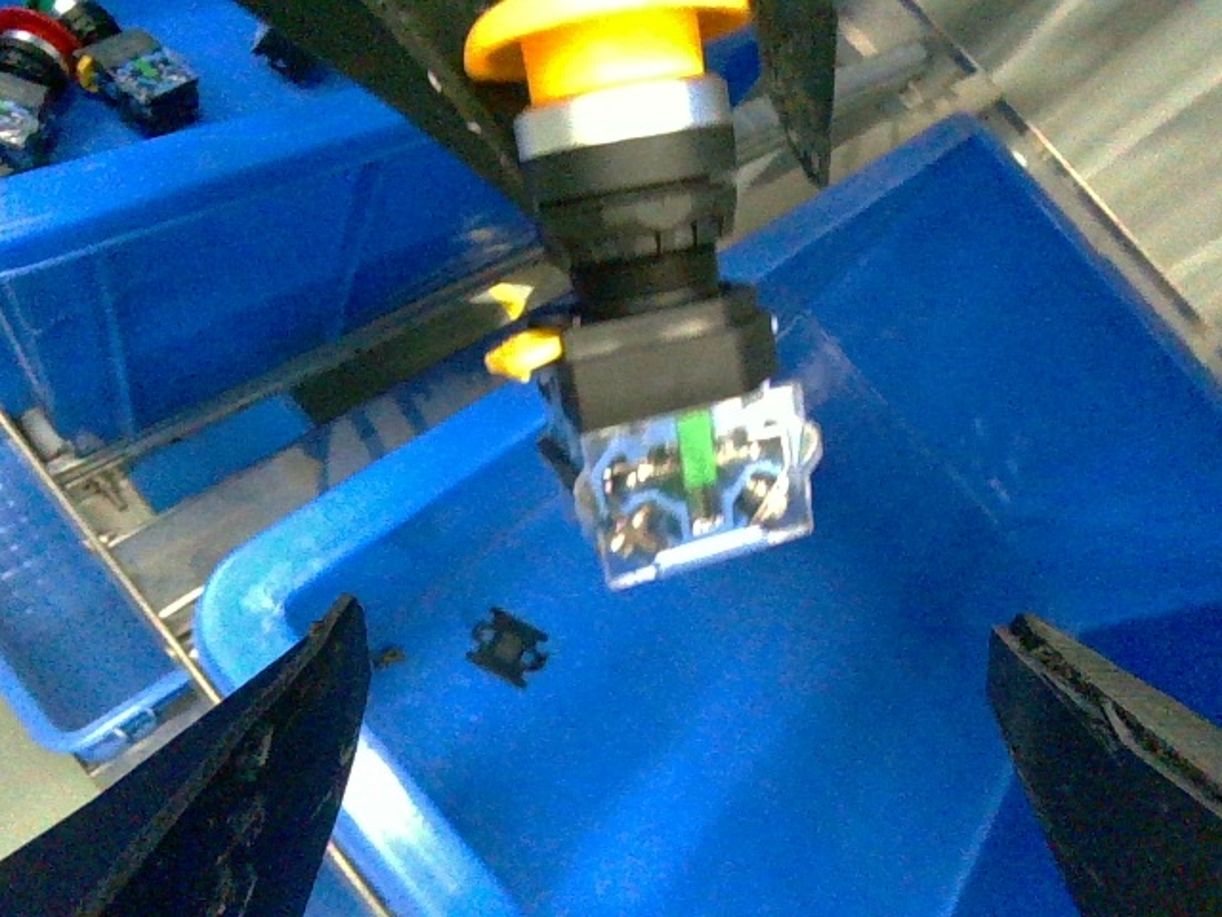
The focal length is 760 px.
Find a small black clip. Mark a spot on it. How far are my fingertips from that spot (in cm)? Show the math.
Where the fingertips would meet: at (671, 638), depth ~ 10.0 cm
Small black clip: at (506, 648), depth ~ 35.6 cm
Ahead = object depth - fingertip depth = 35.6 - 10.0 = 25.6 cm
Right of the fingertips ~ -5.7 cm
Down from the fingertips ~ 6.2 cm
Total distance = sqrt(ahead**2 + right**2 + down**2) = sqrt(25.6**2 + (-5.7)**2 + 6.2**2) = 26.9 cm
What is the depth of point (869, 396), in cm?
55.4
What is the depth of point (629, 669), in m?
0.379
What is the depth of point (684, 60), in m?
0.087
